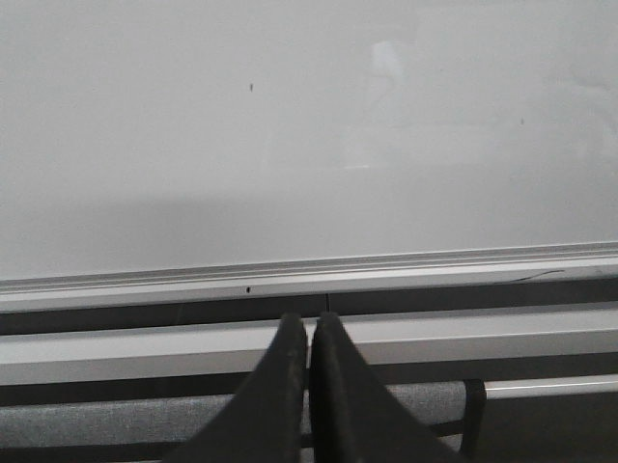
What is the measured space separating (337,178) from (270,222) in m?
0.040

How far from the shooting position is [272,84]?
18.9 centimetres

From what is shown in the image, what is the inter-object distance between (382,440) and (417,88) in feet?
0.493

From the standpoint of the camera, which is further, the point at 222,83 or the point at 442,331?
the point at 442,331

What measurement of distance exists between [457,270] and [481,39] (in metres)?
0.113

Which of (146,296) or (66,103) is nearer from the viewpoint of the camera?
(66,103)

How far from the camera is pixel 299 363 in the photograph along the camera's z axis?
8.7 cm

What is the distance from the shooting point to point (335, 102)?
0.633ft

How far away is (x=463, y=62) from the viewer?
7.16 inches

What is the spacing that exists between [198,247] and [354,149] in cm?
9.4

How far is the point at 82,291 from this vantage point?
0.831 feet

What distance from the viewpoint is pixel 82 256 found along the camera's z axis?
0.243 metres

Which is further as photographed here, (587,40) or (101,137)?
(101,137)

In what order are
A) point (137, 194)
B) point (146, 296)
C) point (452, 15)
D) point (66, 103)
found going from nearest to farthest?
1. point (452, 15)
2. point (66, 103)
3. point (137, 194)
4. point (146, 296)

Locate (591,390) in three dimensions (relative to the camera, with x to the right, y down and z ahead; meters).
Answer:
(0.170, 0.107, 0.290)

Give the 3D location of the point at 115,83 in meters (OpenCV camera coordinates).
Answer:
(-0.077, -0.051, 0.190)

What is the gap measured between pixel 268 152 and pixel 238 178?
20mm

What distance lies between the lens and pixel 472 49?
0.588 feet

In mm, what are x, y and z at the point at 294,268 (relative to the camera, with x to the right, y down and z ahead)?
(-8, 29, 244)

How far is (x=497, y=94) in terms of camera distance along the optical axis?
18.9 centimetres

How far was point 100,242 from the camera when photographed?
238mm

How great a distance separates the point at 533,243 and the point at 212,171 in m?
0.157

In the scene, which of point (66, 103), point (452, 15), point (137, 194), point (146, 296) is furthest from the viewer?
point (146, 296)
